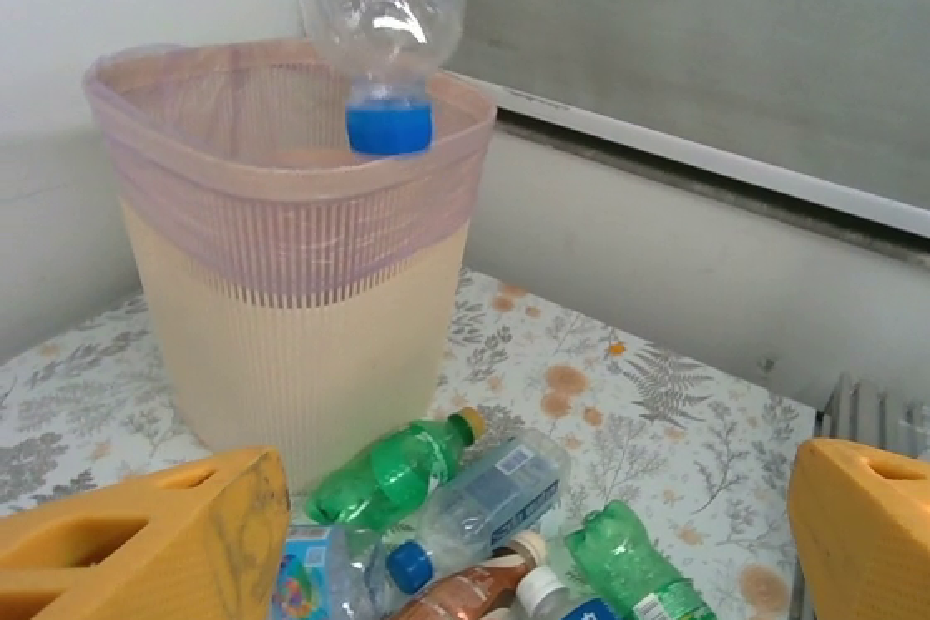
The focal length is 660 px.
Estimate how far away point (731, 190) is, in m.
0.802
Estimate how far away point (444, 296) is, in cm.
53.6
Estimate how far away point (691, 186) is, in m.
0.822
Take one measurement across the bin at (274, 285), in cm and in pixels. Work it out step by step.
Actual span ~ 24.9 cm
Edge pixels: (125, 225), (454, 299)
Span in the image = sqrt((454 - 125)**2 + (299 - 225)**2) = 337 px
